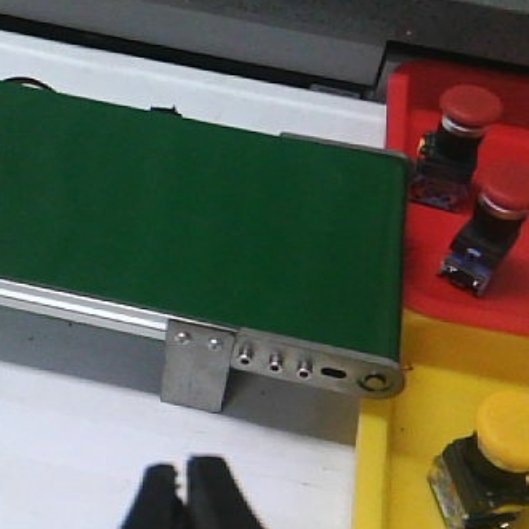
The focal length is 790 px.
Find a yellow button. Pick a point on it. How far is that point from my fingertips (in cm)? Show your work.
Where the fingertips would meet: at (197, 523), depth: about 11.7 cm
Yellow button: at (520, 428), depth: about 33.4 cm
Forward = object depth - fingertip depth = 33.4 - 11.7 = 21.7 cm
Right of the fingertips: about 14.1 cm
Down from the fingertips: about 1.9 cm
Total distance = sqrt(forward^2 + right^2 + down^2) = sqrt(21.7^2 + 14.1^2 + 1.9^2) = 25.9 cm
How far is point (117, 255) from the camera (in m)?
0.394
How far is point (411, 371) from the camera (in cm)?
44.6
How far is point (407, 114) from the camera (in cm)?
56.6
